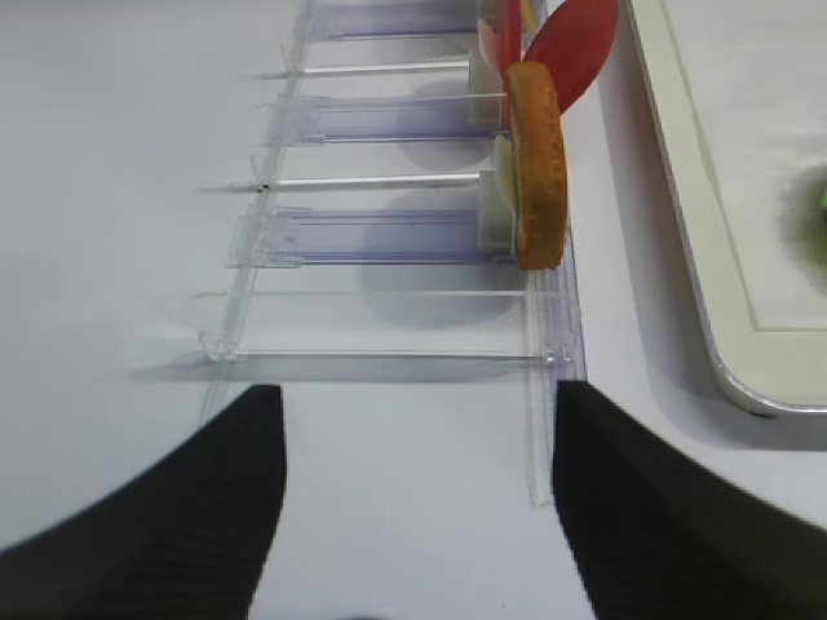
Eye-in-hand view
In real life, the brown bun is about 93 mm long.
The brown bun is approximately 20 mm in width.
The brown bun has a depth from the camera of 261 mm.
